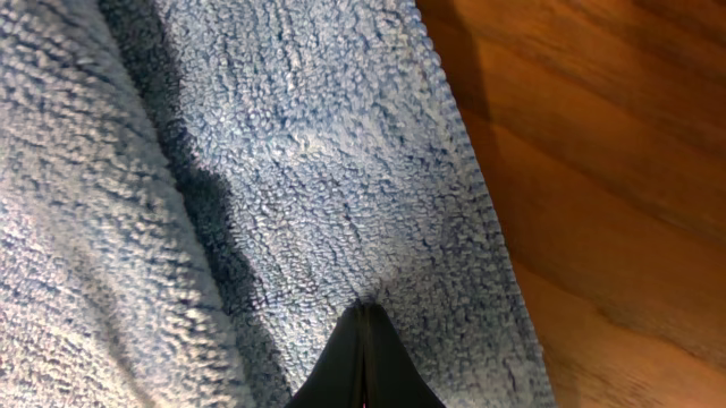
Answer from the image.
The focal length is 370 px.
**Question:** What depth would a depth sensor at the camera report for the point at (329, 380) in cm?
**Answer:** The depth is 6.3 centimeters.

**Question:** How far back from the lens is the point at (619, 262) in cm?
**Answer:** 8.7 centimeters or so.

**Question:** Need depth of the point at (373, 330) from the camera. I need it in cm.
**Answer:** Looks like 7.9 centimeters.

